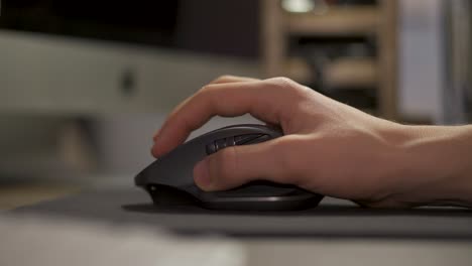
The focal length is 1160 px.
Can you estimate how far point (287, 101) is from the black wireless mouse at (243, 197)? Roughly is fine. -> 3 inches
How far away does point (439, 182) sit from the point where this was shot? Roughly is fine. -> 29 inches
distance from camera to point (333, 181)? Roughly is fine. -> 29 inches
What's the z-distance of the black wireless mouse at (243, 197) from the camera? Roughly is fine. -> 30 inches
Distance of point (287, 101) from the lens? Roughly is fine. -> 30 inches
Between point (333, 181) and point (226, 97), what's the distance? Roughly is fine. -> 4 inches
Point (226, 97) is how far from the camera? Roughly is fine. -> 30 inches
